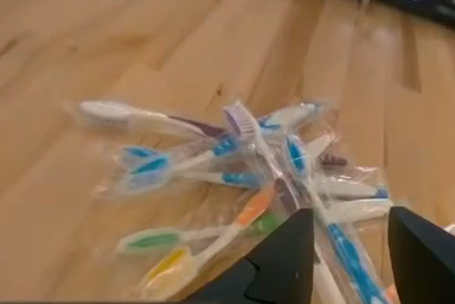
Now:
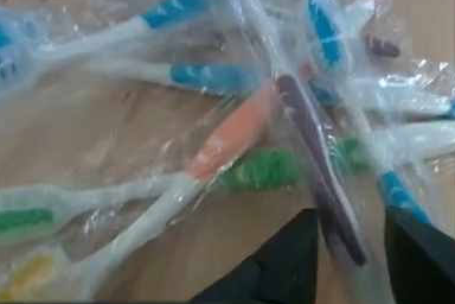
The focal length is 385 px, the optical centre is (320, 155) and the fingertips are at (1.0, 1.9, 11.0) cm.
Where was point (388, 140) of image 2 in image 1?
[335, 209]
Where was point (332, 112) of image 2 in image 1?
[302, 195]
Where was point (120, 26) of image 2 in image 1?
[202, 155]
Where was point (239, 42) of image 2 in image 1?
[254, 163]
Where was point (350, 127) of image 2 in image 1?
[311, 203]
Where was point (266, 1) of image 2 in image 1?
[270, 140]
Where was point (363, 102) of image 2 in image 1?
[317, 190]
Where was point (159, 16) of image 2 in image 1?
[219, 149]
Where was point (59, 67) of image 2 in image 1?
[173, 175]
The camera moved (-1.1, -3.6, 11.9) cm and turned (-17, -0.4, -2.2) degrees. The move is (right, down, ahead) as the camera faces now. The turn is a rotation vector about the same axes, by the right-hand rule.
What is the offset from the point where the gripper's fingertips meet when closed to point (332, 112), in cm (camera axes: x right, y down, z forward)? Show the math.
In image 1: (302, 195)
Lens distortion: small
With the camera's turn undone = (302, 195) rotated by (17, 0.4, 2.2) degrees = (305, 79)
Disparity in y = 79 - 112 = -33 px
Pixels from centre = 79 - 155 = -76 px
Depth = (focal length * move down - pixels from centre * move ahead) / disparity = (385 * (-3.6) - (-76) * 11.9) / (-33) = (-1386 - (-904.4)) / (-33) = -481.6 / (-33) = 14.6 cm
Right of the camera = (x - centre x) * depth / focal length = (332 - 320) * 14.6 / 385 = 0.5 cm
Down from the camera = (y - centre y) * depth / focal length = (112 - 155) * 14.6 / 385 = -1.6 cm
Offset = (right, down, depth) - fingertips = (0.5, -1.6, 14.6) - (1.0, 1.9, 11.0) = (-0.5, -3.5, 3.6) cm
Between the fingers? no
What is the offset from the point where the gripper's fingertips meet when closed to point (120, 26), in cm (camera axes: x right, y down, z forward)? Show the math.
In image 1: (202, 155)
Lens distortion: small
With the camera's turn undone = (202, 155) rotated by (17, 0.4, 2.2) degrees = (202, 33)
Disparity in x = 202 - 120 = 82 px
Pixels from centre = 202 - 320 = -118 px
Depth = (focal length * move right - pixels from centre * move ahead) / disparity = (385 * (-1.1) - (-118) * 11.9) / 82 = (-423.5 - (-1404.2)) / 82 = 980.7 / 82 = 12.0 cm
Right of the camera = (x - centre x) * depth / focal length = (120 - 320) * 12.0 / 385 = -6.2 cm
Down from the camera = (y - centre y) * depth / focal length = (26 - 155) * 12.0 / 385 = -4.0 cm
Offset = (right, down, depth) - fingertips = (-6.2, -4.0, 12.0) - (1.0, 1.9, 11.0) = (-7.2, -5.9, 1.0) cm
Between the fingers? no
